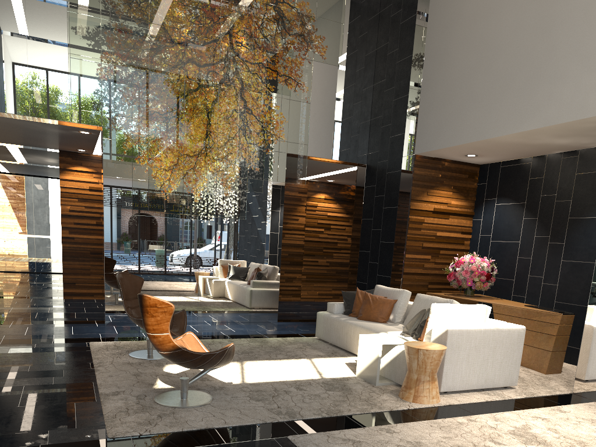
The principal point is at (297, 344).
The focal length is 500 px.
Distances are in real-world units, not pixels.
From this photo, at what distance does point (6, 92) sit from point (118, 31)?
173 cm

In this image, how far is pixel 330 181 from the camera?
1159 centimetres

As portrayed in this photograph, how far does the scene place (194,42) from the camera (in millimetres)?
6451

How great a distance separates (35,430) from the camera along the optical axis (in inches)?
137

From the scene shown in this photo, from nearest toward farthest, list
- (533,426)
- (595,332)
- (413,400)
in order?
(533,426) < (413,400) < (595,332)

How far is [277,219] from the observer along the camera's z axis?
836 centimetres

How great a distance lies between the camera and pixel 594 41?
197 inches

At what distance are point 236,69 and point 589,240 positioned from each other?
5.15 metres

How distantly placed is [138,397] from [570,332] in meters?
5.62

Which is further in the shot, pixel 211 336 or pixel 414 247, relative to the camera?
pixel 414 247

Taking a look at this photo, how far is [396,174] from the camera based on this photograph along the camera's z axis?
805 centimetres

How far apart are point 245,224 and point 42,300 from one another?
4451 mm

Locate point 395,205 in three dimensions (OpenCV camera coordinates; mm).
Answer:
(1570, -2237, 8081)

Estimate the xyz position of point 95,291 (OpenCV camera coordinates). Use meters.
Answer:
(-4.09, -1.06, 10.16)

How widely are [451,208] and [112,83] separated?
5.24 metres

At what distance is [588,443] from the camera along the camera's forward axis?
12.7 feet

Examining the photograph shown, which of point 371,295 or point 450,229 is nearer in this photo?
point 371,295

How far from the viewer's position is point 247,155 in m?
7.02

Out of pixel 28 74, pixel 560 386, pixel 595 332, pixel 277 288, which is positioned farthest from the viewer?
pixel 277 288

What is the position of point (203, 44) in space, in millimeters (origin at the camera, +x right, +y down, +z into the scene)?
(-1225, -3879, 6500)

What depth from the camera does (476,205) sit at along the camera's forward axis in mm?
8229

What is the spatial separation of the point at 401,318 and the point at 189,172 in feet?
11.3

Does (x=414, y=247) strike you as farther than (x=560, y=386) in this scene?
Yes
